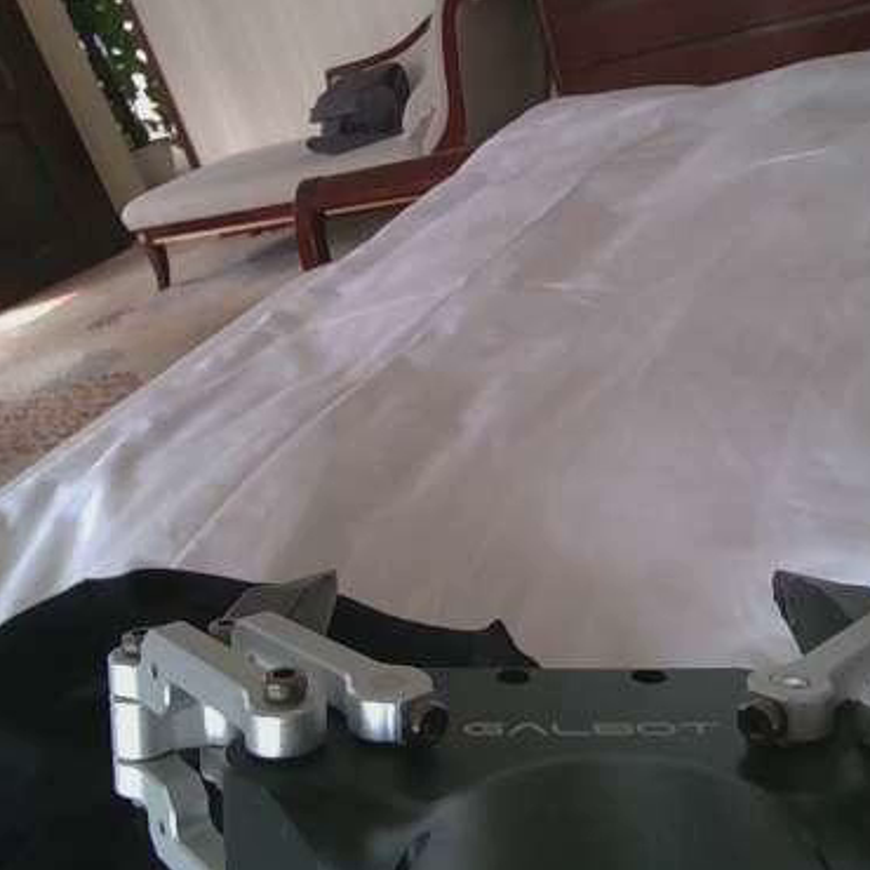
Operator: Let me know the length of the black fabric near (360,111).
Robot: about 36 centimetres
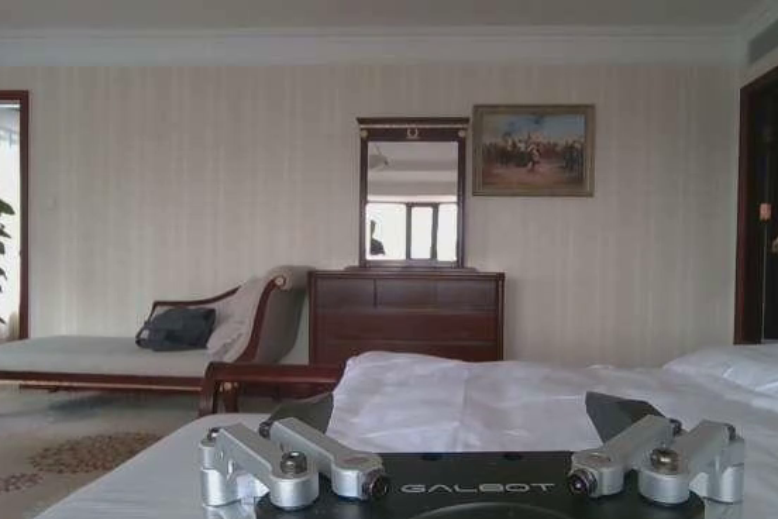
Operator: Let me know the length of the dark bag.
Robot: about 44 centimetres
